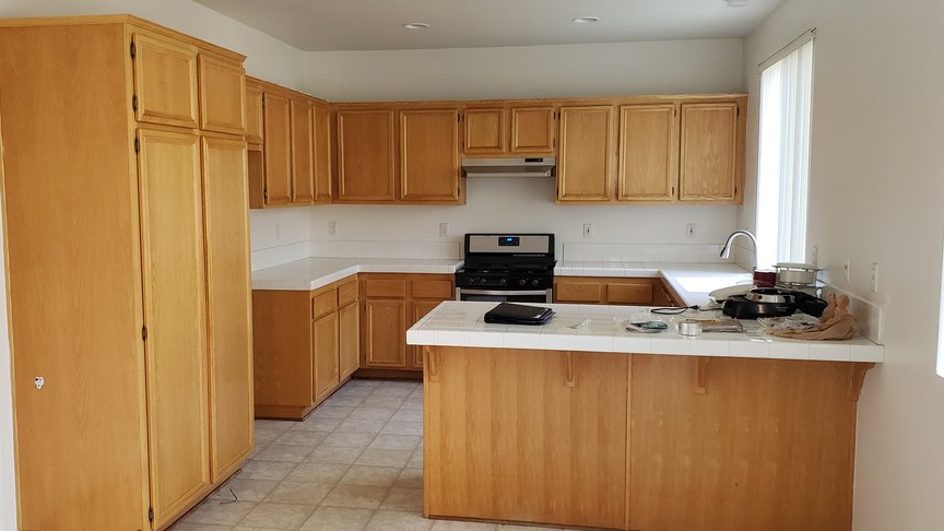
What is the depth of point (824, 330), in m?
2.910
